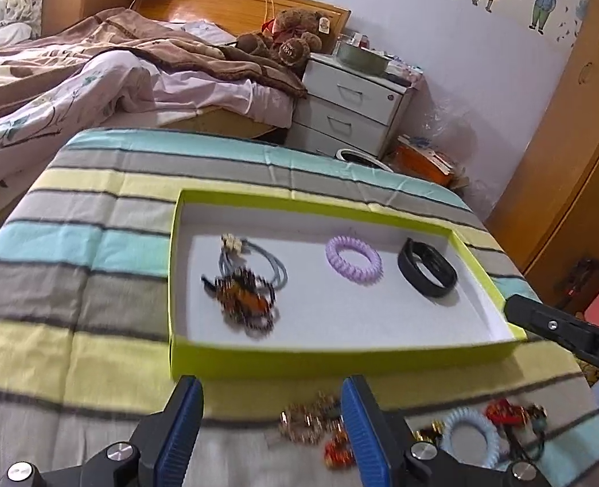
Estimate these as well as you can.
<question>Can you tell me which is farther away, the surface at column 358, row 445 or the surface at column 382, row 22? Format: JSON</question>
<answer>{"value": "surface at column 382, row 22"}</answer>
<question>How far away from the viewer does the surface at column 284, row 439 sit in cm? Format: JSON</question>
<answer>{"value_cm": 16.5}</answer>
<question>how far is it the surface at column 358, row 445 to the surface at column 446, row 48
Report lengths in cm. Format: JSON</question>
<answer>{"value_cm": 182.0}</answer>
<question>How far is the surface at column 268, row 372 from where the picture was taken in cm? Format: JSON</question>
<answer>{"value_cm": 18.4}</answer>
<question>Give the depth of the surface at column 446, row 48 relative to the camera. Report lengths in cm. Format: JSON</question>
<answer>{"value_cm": 142.1}</answer>
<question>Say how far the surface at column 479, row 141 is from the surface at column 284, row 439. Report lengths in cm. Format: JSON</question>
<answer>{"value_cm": 176.5}</answer>
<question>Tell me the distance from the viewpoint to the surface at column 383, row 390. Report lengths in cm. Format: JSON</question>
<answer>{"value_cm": 20.9}</answer>
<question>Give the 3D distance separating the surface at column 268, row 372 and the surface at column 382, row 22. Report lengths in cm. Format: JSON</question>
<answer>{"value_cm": 182.2}</answer>
